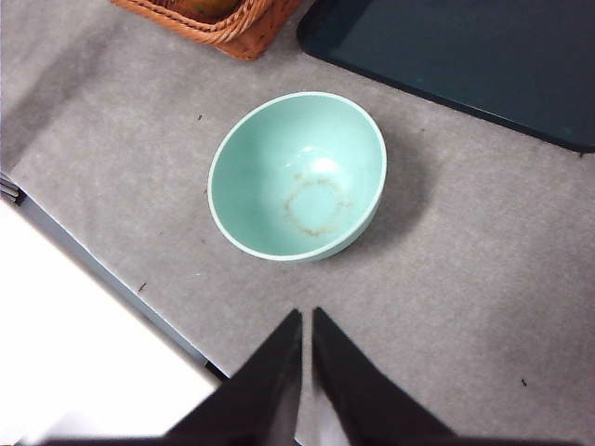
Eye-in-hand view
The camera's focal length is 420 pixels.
From the viewpoint of this photo, the spot at column 517, row 89 is 30 centimeters away.
The 3D distance between the spot at column 517, row 89 and the spot at column 100, row 77 comes to 40 centimeters.
The camera sees the spot at column 306, row 47 at a depth of 37 centimeters.
The spot at column 189, row 300 and the spot at column 479, row 150 are 24 centimeters apart.
